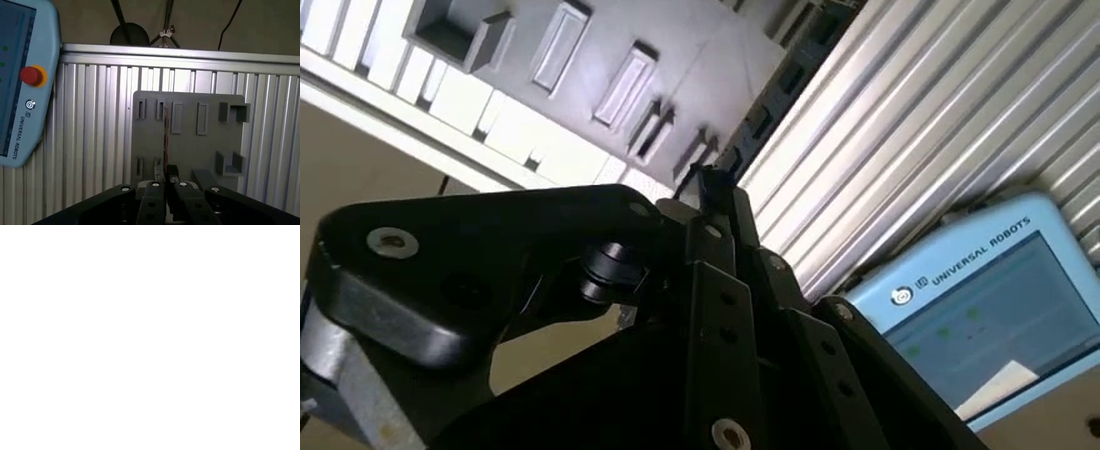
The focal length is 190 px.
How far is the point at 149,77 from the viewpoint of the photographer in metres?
0.350

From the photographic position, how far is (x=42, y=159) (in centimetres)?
36.2

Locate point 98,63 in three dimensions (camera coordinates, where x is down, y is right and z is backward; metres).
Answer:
(-0.092, -0.095, -0.348)

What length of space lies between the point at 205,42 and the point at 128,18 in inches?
20.03

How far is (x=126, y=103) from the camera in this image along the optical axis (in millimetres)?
354

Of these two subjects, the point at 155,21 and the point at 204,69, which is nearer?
the point at 204,69

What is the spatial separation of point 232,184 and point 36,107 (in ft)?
1.257

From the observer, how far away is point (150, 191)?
109 millimetres

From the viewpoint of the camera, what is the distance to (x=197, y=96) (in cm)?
34.1

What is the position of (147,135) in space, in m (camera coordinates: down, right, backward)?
(0.043, -0.005, -0.349)

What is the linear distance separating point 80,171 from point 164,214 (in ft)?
1.045

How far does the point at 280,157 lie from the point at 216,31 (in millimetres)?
1026

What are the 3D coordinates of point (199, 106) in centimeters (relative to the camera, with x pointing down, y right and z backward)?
(-1.1, 9.0, -33.6)

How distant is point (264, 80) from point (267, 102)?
1.66 inches

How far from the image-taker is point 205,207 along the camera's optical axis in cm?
8.9

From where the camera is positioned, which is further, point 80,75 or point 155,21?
point 155,21

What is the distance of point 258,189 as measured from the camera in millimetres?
361

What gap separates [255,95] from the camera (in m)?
0.349

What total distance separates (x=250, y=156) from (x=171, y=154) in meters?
0.156

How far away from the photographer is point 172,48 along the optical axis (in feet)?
1.130

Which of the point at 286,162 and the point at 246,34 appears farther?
the point at 246,34
